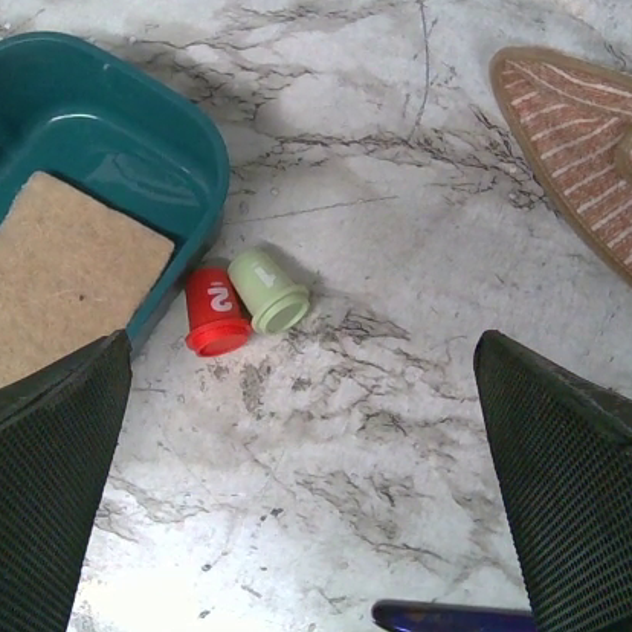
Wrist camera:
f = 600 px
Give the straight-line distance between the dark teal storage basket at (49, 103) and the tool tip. The fingertips are 11.7 in from the dark teal storage basket at (49, 103).
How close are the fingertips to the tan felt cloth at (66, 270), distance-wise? I'd put it at 9.5 in.
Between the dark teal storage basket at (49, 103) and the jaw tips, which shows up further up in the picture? In the picture, the dark teal storage basket at (49, 103) appears further up.
